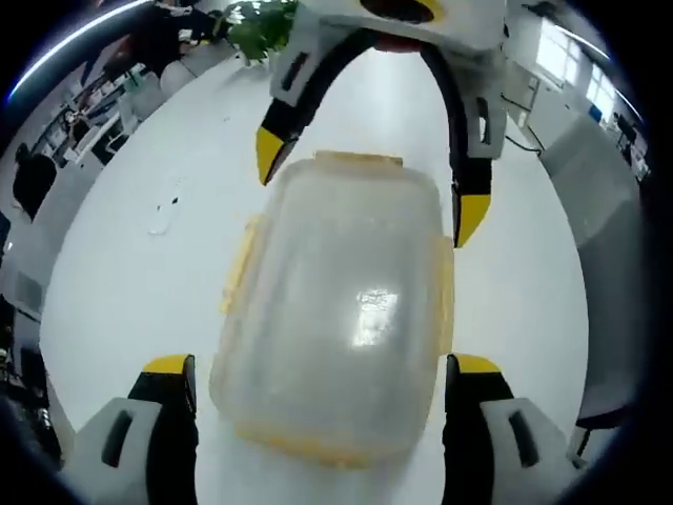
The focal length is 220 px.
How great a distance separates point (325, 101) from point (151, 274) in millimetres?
377

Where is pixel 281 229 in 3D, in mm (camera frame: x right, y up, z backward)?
(-45, 22, -197)

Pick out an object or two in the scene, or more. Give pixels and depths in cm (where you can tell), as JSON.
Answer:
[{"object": "container", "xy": [337, 316], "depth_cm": 18.5}, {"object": "white table", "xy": [126, 295]}]

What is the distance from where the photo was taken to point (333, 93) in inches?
13.46

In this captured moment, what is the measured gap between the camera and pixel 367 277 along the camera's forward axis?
198mm

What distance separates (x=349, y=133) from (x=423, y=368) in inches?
11.43

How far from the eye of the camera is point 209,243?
0.691 ft

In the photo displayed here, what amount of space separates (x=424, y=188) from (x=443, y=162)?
0.06 m

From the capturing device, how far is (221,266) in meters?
0.20

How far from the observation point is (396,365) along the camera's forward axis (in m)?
0.16

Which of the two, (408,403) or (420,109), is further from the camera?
(420,109)

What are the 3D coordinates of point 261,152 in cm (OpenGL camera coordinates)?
(-4.8, 7.0, -13.6)

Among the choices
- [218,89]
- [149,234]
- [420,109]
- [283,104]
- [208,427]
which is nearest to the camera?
[283,104]

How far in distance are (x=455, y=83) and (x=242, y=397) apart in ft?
0.89

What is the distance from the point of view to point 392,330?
17.7 centimetres

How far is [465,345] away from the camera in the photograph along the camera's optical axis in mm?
146

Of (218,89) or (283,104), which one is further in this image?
(218,89)

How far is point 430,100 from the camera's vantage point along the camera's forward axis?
320mm
